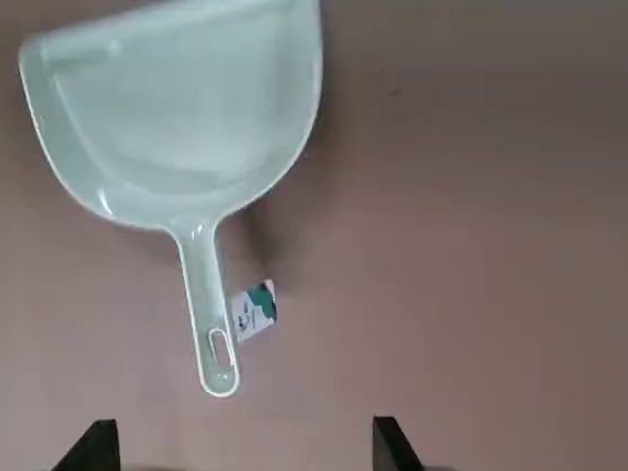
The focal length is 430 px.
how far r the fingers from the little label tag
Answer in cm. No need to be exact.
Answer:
22
